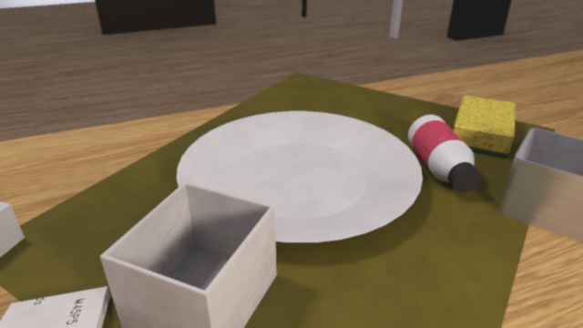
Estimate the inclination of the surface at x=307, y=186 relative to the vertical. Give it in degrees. 90
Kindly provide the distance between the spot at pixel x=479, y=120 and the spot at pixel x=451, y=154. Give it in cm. 12.2
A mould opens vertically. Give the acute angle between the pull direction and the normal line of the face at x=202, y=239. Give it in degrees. 90
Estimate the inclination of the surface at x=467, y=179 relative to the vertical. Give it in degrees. 0
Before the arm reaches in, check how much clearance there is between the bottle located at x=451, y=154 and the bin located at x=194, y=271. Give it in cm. 21.2
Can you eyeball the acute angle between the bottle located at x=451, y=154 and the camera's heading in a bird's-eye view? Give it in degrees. 7
